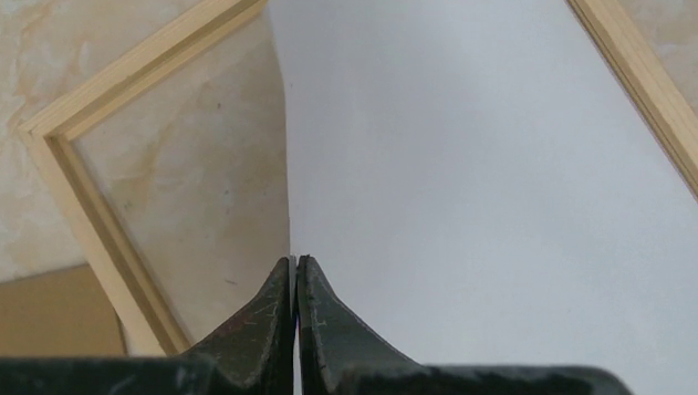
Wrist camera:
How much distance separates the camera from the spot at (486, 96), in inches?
About 10.9 inches.
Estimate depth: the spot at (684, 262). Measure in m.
About 0.276 metres.
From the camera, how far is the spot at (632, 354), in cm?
About 27.6 centimetres.
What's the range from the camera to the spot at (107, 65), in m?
About 0.299 metres.
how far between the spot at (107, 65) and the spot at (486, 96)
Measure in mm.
About 236 millimetres.
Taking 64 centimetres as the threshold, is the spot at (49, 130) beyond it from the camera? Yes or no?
No.
